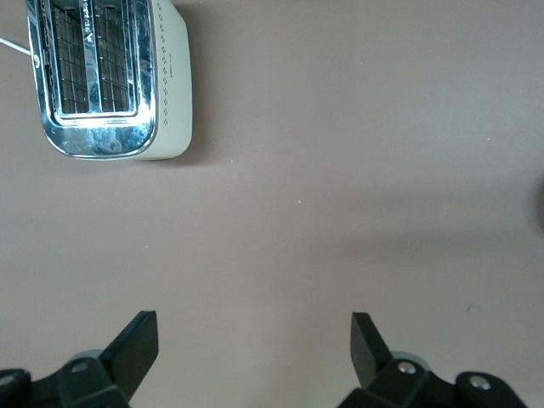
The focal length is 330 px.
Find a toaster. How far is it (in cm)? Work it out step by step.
Location: (106, 76)
Edges: (35, 79), (190, 79)
Apparent span = 190 - 35 = 155 px
Real span ≈ 20.7 cm
Depth = focal length · real span / apparent span = 330 · 20.7 / 155 = 44.1 cm
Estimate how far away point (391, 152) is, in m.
0.574
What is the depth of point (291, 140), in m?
0.578
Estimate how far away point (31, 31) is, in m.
0.401
